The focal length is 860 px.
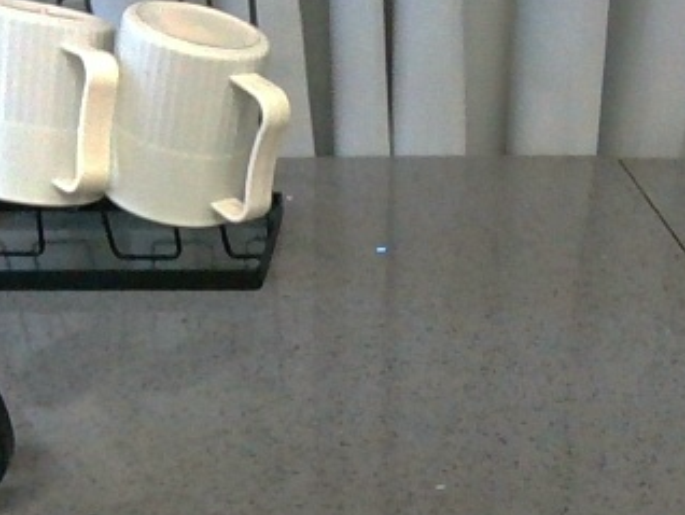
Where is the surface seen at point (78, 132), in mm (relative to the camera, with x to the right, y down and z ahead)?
(-136, -63, 452)

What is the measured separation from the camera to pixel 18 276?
0.52 m

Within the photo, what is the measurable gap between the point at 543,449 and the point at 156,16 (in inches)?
11.32

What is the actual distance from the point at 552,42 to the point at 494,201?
15.9 centimetres

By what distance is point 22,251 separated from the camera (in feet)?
1.85

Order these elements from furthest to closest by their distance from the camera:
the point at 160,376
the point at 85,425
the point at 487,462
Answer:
the point at 160,376 > the point at 85,425 > the point at 487,462

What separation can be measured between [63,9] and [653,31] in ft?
1.52

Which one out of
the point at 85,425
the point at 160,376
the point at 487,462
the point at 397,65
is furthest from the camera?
the point at 397,65

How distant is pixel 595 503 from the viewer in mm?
333

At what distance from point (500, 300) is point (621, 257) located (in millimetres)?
105

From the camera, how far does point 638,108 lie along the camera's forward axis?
73.7 cm

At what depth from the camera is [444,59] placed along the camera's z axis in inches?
28.05

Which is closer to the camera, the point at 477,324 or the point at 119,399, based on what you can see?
the point at 119,399

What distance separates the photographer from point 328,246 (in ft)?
1.88

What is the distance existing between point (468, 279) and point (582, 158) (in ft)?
0.85

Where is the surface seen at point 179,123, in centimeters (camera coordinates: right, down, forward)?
(-8.3, -6.7, 44.7)

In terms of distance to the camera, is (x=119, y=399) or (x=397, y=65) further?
(x=397, y=65)

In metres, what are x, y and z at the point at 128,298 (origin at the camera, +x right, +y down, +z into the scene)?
(-0.126, 0.025, 0.509)

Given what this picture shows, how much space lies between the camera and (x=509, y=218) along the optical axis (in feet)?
2.00

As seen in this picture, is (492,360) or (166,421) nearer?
(166,421)

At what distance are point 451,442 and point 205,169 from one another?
0.646ft

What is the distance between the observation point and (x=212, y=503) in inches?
13.34

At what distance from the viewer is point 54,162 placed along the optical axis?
0.47 m
